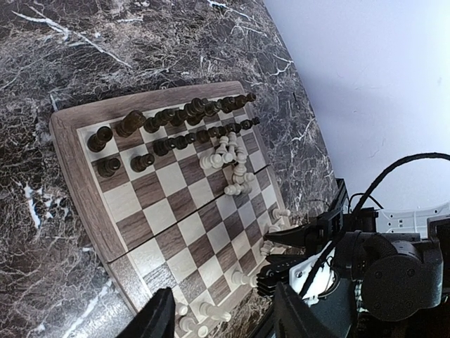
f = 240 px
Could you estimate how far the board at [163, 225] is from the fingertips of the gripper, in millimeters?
155mm
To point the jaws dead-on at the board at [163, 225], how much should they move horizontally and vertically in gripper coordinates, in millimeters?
left 59mm, down 60mm
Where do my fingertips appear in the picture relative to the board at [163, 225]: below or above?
below
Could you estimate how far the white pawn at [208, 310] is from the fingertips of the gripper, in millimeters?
178mm
